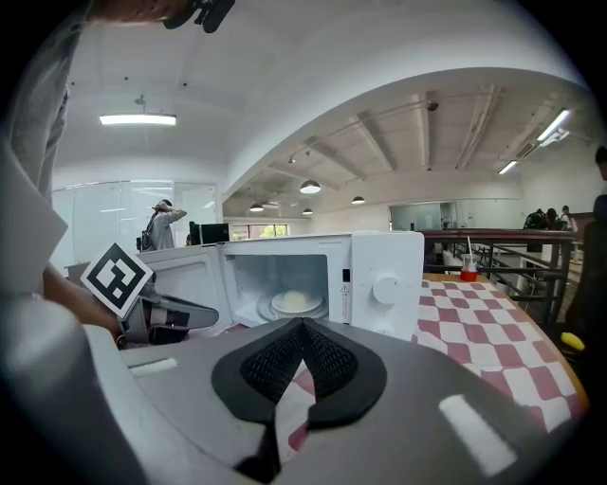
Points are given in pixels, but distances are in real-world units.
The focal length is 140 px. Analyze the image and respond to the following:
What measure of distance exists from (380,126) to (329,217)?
371.3 centimetres

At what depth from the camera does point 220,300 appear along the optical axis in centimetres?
35.2

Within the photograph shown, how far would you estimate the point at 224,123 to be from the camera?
7.559ft

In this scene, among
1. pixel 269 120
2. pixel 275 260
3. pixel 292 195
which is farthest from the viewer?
pixel 292 195

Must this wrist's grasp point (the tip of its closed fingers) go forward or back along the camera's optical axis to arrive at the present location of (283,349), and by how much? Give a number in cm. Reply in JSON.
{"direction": "back", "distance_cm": 3.0}

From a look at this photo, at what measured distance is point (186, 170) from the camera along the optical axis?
7.697ft

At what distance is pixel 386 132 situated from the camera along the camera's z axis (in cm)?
287.5

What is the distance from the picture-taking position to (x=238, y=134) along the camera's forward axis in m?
2.356

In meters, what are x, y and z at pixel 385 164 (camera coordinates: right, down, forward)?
(2.896, -2.879, 4.282)

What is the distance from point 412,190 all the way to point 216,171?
237.48 inches

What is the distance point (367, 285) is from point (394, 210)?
5805 mm

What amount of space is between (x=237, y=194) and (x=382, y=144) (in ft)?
16.180

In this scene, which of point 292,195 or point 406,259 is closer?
point 406,259

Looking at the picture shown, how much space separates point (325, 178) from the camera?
16.732 ft

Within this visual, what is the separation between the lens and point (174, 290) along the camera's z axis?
0.260m

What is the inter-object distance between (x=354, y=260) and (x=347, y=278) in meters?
0.049

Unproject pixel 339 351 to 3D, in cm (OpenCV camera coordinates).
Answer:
(1.9, 5.7, 6.6)

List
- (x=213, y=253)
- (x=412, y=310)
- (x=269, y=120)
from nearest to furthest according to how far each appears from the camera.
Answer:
(x=412, y=310), (x=213, y=253), (x=269, y=120)

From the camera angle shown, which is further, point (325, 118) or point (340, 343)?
point (325, 118)

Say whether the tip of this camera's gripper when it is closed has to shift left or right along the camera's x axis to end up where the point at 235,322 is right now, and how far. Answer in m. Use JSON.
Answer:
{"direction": "left", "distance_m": 0.200}

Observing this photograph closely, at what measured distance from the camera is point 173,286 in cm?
25.9

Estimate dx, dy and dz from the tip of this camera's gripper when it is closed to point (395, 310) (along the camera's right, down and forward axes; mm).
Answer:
(136, 38, 66)

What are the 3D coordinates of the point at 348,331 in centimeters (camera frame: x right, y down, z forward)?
(2.8, 5.4, 8.0)

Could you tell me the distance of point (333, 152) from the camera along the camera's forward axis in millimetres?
3847

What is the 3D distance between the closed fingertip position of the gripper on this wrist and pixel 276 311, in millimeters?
309

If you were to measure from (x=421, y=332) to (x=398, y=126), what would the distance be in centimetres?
445.3
